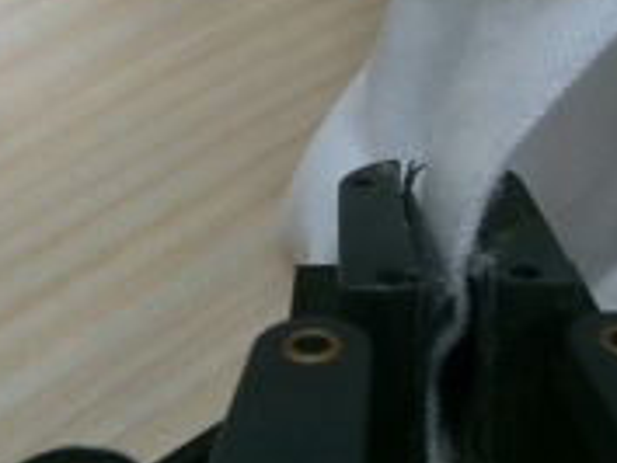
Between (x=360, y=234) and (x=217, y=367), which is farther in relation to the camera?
(x=217, y=367)

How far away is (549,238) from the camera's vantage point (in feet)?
0.278

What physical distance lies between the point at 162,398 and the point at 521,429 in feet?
0.214

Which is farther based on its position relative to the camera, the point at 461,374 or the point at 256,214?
the point at 256,214

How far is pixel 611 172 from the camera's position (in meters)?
0.131

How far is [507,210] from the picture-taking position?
0.092 meters

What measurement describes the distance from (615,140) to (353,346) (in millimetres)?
83

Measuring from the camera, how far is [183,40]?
0.166 metres

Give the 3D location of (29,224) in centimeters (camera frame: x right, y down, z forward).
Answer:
(-5.1, -0.2, 14.3)

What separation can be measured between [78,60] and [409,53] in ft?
0.237

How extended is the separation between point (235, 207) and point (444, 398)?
6.8 cm

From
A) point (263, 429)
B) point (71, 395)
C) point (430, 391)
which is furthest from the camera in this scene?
point (71, 395)

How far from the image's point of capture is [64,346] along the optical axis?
0.430 feet

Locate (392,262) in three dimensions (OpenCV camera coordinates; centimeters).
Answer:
(0.9, 0.3, 8.3)

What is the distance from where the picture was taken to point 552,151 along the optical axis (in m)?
0.131

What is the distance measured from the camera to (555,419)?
7.8cm

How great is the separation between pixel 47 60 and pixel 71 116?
0.017 m

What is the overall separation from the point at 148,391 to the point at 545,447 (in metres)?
0.069

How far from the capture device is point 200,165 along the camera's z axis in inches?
5.87

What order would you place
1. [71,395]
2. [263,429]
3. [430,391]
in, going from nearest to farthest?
[263,429], [430,391], [71,395]

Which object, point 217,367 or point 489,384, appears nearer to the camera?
point 489,384

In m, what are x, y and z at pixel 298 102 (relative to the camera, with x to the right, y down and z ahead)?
(-0.002, -0.027, 0.157)

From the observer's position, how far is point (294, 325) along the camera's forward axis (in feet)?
0.249
